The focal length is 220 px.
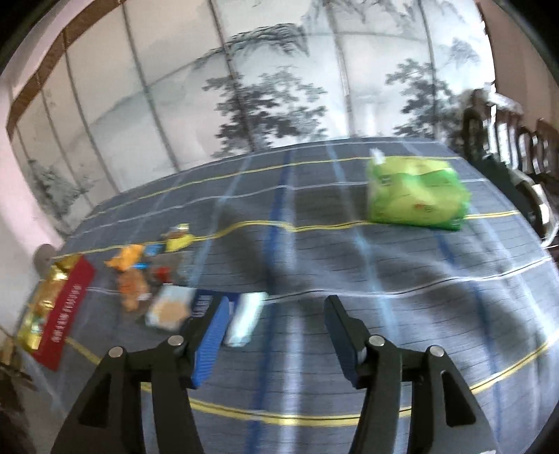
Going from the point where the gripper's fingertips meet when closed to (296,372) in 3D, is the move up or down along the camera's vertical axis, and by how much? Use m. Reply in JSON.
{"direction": "down", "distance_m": 0.062}

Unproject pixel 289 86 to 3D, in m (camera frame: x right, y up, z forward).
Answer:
(0.062, 0.690, 0.771)

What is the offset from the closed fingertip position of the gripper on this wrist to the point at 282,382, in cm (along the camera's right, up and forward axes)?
(0.4, -6.9, 0.7)

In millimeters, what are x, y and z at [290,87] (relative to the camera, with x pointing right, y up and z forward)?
(67, 686, 775)

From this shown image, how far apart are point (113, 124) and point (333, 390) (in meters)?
1.448

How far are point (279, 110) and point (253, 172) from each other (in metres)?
0.611

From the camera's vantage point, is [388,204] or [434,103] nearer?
[388,204]

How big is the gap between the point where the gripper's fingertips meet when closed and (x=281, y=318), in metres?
0.059

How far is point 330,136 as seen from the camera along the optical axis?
94.2 centimetres

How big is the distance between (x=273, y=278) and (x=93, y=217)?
80.3cm

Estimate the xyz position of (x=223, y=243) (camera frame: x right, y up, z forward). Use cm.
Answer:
(-6.9, -0.3, 27.8)

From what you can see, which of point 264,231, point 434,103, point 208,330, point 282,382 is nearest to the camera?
point 208,330

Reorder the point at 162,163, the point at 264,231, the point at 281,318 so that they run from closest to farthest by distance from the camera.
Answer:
the point at 281,318, the point at 264,231, the point at 162,163

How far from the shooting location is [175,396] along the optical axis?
0.150 feet

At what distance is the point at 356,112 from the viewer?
0.849m

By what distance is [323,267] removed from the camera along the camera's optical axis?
0.696 ft

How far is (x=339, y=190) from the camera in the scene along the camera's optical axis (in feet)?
1.034

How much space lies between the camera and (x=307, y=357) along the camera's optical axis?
0.485 feet

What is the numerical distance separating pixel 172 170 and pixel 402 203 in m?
1.224

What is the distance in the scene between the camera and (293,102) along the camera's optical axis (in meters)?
0.826

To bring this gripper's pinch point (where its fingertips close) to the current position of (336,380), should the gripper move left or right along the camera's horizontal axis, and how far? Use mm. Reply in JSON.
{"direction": "right", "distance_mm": 44}

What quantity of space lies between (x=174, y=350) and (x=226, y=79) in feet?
3.387

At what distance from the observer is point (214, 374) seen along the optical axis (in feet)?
0.499

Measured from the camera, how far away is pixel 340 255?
0.719ft

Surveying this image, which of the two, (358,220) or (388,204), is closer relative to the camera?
(388,204)

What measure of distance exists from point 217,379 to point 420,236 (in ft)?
0.839
